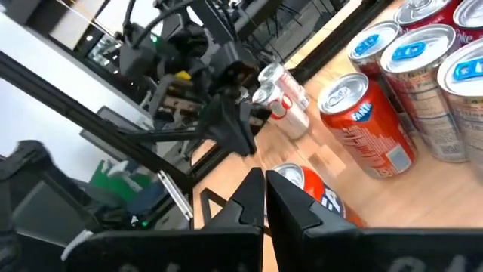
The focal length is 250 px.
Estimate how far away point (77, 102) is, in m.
0.557
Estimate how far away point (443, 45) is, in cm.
18.2
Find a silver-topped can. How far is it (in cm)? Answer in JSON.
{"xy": [413, 57], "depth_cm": 19.5}
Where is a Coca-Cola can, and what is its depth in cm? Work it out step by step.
Location: (289, 117)
Edges: (258, 88), (303, 133)
Size in the image = sqrt((303 - 258)^2 + (133 - 88)^2) = 64 px
Real size ≈ 13.1 cm
Depth = focal length * real size / size in the image = 250 * 13.1 / 64 = 51.2 cm
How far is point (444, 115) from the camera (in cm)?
20.6
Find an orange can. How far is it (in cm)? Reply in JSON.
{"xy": [359, 117], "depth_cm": 22.7}
